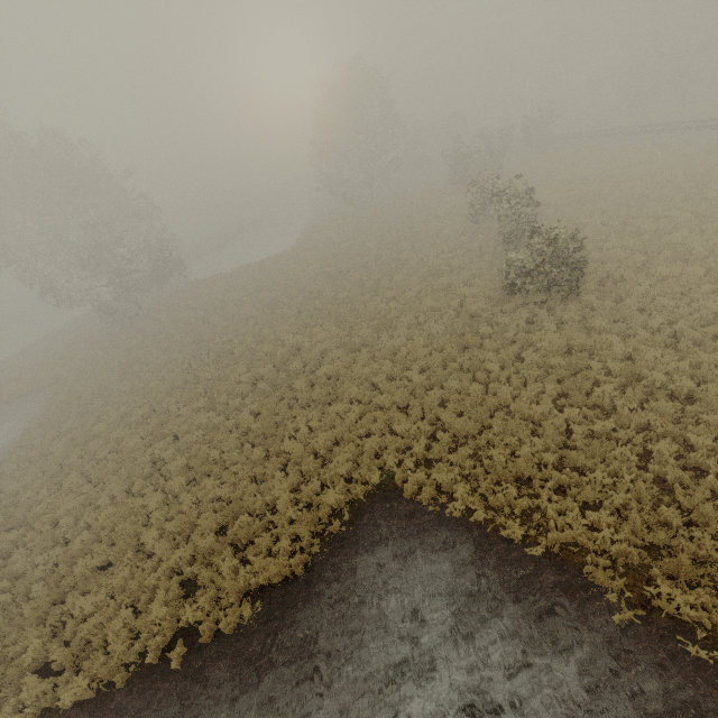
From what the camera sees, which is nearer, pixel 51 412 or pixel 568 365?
pixel 568 365

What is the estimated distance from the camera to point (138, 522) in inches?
467

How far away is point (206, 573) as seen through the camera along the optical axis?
9.61 meters

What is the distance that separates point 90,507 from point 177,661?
819cm

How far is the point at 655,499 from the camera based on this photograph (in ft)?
24.2

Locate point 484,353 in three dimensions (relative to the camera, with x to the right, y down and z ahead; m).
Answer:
(4.77, -0.19, 13.69)

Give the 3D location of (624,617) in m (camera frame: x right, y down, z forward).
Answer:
(4.72, 4.60, 6.39)

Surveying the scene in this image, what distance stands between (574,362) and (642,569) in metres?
6.16

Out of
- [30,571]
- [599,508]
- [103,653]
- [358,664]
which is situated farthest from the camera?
[30,571]

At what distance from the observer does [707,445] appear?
8.23 meters

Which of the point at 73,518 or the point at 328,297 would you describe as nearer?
the point at 73,518

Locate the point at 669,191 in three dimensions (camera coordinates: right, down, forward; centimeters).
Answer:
(1661, -898, 1922)

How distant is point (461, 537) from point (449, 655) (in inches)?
90.9

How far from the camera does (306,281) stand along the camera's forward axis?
92.1ft

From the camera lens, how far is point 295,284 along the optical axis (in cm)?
2856

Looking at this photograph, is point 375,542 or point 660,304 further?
point 660,304

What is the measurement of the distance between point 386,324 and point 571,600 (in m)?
13.2

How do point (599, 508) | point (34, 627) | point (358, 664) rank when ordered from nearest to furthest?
point (358, 664), point (599, 508), point (34, 627)

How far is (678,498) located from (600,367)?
447 cm

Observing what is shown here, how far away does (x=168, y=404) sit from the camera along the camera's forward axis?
18.7m

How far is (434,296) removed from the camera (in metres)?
18.4

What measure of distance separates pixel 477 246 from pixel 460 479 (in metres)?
16.5

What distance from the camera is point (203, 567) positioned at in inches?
393
